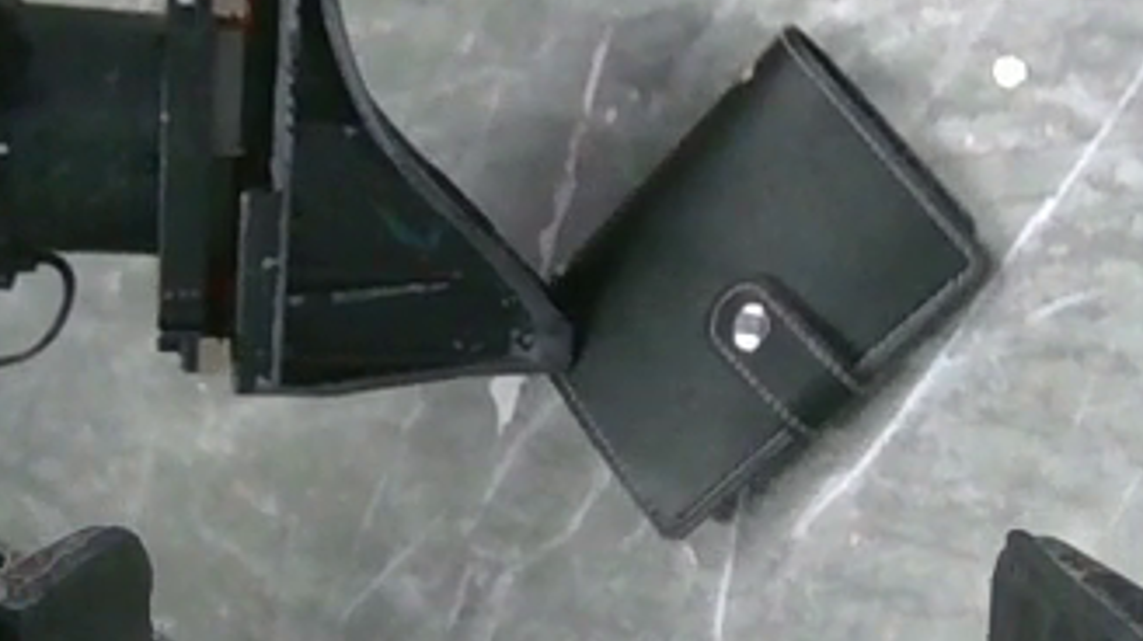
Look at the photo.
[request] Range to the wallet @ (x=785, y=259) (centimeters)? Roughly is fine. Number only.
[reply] 37
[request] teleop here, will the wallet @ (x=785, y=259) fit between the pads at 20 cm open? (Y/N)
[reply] Y
